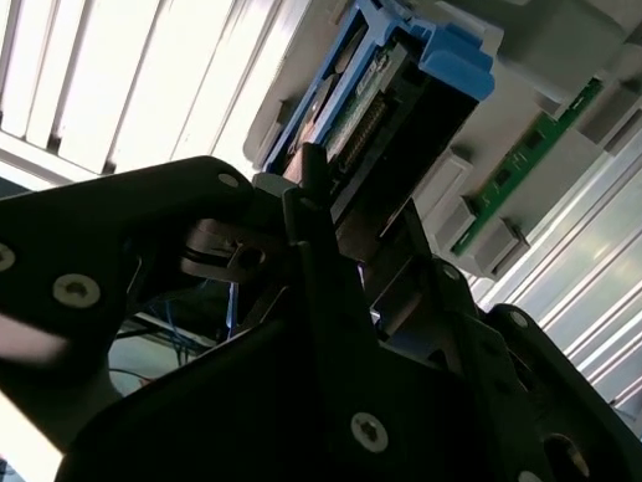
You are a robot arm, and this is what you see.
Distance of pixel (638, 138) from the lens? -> 0.322 meters
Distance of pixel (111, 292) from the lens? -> 0.073 meters
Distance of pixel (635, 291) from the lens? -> 0.386 meters
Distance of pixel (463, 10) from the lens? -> 0.250 meters
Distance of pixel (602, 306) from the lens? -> 0.394 meters
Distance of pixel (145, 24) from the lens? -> 0.292 meters
